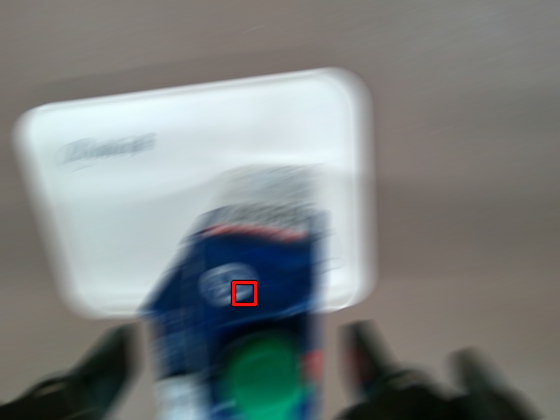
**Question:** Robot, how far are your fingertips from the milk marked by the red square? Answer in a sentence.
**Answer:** The Euclidean distance from the gripper fingertips to the milk marked by the red square is 0.029 meters.

